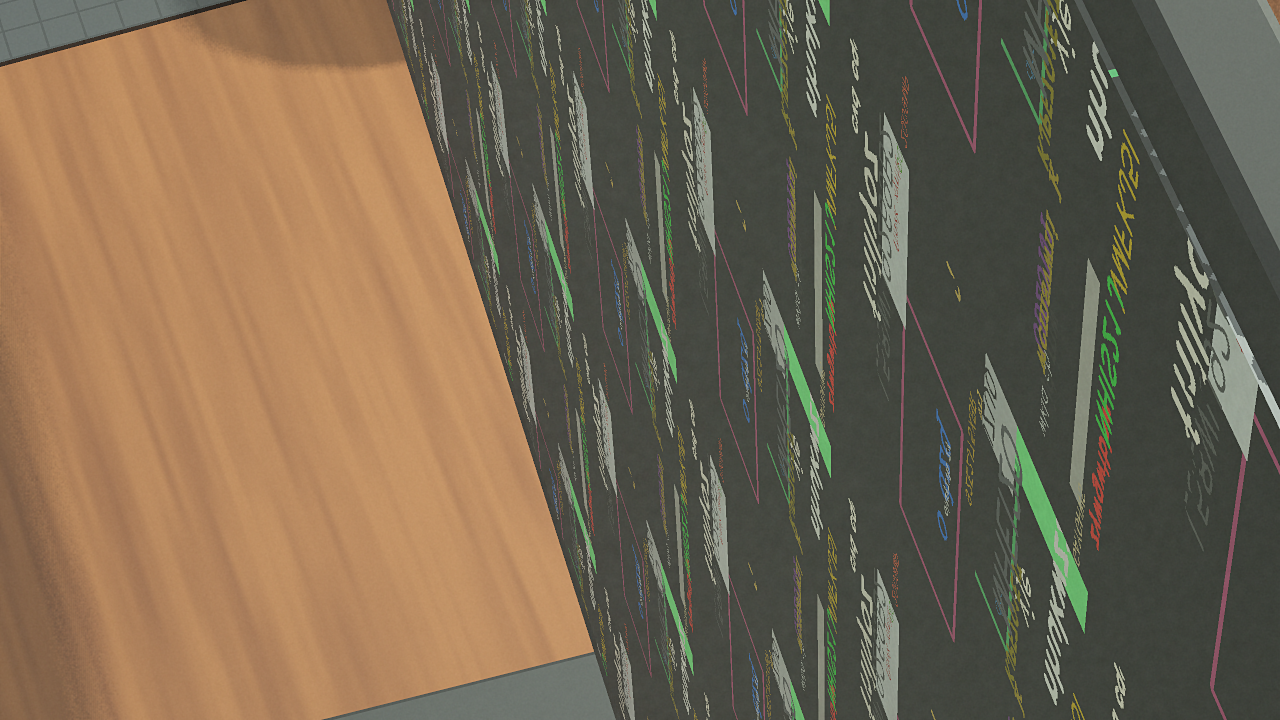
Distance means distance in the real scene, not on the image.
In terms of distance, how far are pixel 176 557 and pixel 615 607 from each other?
0.199m

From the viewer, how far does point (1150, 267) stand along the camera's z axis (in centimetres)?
24.2

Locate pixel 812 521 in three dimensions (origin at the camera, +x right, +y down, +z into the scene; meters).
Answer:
(0.018, 0.017, 0.393)

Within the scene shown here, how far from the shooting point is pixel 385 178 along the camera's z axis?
2.737 ft

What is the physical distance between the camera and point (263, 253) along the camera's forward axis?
0.822 meters

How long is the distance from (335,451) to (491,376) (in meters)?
0.038

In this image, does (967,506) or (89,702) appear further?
(89,702)

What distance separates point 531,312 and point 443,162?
96 millimetres

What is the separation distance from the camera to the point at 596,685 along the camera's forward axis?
737mm

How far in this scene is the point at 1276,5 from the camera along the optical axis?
855 millimetres

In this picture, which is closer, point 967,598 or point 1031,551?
point 1031,551

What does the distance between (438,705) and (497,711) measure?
0.012 metres

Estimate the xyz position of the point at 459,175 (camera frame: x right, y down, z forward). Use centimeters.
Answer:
(-3.3, -3.4, 68.0)

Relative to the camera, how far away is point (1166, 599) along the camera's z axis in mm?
258

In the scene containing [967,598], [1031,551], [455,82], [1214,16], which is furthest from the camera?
[455,82]

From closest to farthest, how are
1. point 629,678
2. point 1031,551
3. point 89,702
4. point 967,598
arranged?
point 1031,551 < point 967,598 < point 629,678 < point 89,702

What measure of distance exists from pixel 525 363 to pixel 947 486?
326 mm

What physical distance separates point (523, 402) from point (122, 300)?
0.179 metres

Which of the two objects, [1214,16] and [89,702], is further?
[89,702]

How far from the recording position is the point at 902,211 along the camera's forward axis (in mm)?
313

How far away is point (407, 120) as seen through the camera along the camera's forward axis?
845 millimetres

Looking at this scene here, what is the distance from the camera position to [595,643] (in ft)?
2.114

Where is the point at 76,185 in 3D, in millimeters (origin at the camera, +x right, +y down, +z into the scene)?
(-126, -39, 837)
